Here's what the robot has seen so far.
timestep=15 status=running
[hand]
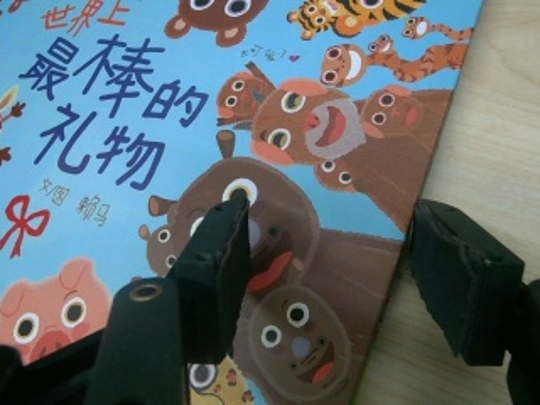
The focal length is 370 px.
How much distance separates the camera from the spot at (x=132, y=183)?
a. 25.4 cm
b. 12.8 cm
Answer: b
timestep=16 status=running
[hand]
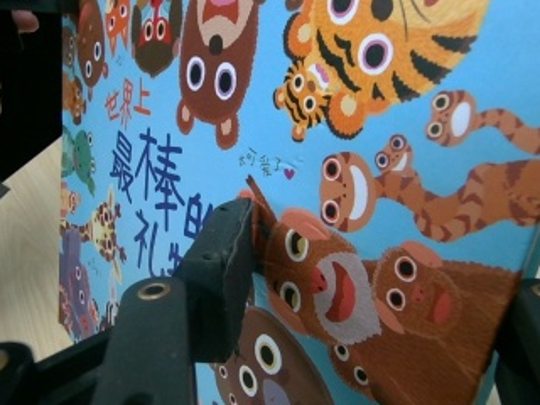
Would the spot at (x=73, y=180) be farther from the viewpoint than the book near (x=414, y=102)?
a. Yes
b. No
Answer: a
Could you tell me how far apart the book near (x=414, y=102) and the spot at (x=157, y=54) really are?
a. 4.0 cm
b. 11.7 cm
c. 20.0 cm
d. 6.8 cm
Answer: b
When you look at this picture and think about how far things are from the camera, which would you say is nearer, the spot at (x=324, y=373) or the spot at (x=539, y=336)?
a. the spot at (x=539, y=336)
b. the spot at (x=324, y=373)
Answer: a
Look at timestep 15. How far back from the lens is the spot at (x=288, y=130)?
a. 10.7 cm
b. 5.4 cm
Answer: a
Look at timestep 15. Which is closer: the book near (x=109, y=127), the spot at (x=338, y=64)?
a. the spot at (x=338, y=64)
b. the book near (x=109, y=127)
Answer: a
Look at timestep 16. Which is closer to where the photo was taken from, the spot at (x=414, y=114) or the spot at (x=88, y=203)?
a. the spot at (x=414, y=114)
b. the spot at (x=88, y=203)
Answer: a
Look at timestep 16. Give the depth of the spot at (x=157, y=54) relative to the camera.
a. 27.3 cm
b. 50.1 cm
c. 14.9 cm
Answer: c
